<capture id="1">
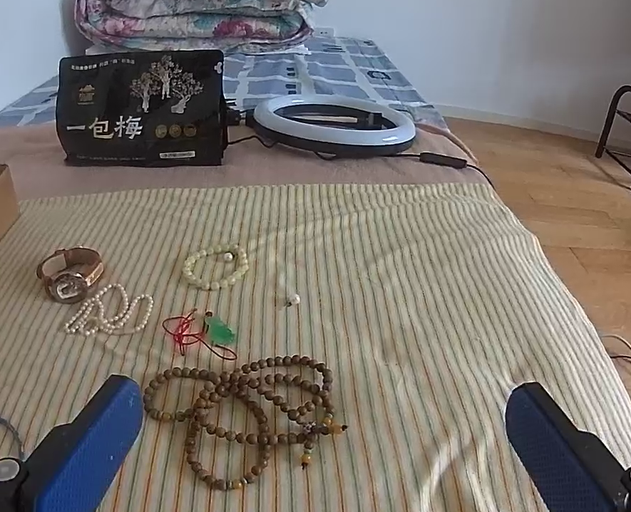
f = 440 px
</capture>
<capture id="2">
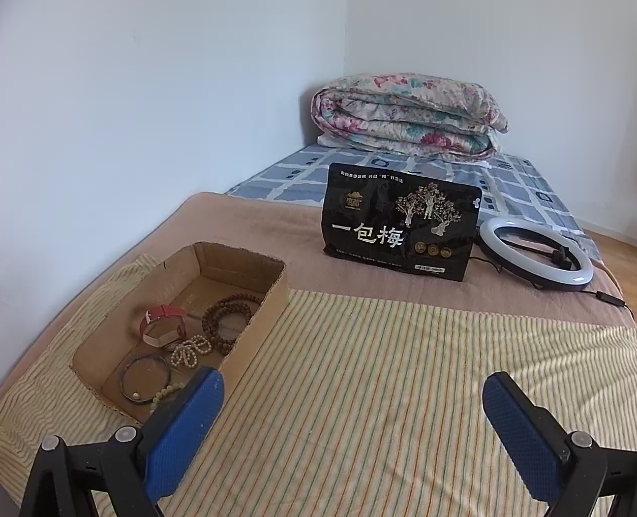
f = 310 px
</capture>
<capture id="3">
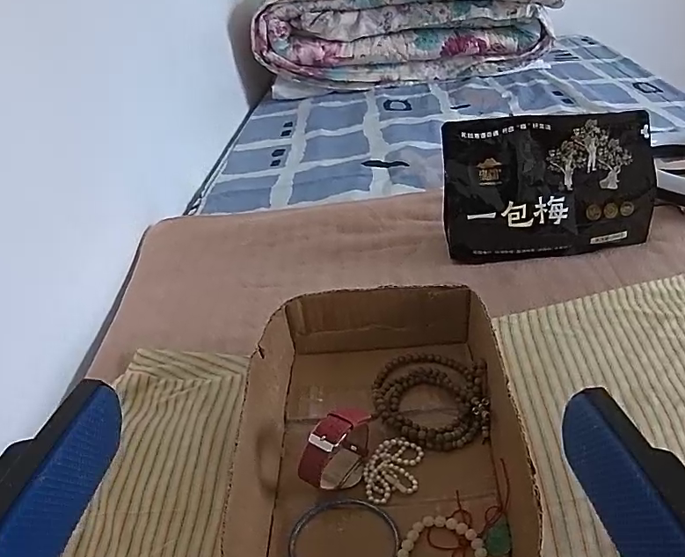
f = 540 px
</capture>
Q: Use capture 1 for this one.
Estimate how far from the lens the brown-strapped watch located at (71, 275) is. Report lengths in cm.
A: 33.2
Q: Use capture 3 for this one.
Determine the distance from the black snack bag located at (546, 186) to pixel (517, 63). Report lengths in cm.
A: 82.0
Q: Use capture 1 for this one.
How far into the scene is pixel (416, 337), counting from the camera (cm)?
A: 33.9
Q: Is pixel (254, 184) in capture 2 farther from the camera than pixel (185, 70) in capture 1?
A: Yes
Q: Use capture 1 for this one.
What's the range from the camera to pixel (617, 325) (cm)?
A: 82.8
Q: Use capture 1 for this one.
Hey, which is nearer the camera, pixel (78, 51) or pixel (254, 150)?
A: pixel (254, 150)
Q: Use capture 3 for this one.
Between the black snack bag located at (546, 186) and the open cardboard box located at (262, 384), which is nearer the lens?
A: open cardboard box
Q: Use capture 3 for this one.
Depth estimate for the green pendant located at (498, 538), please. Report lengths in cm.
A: 30.7
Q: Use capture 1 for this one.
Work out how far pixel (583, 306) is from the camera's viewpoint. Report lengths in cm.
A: 88.0
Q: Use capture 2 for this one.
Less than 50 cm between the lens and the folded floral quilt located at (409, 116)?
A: No
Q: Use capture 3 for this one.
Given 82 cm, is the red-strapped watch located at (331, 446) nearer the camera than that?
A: Yes
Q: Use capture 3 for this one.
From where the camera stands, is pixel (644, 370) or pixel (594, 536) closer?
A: pixel (594, 536)
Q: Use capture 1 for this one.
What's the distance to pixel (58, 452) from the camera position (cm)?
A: 6.9
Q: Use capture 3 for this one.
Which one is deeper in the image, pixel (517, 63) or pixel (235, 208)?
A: pixel (517, 63)
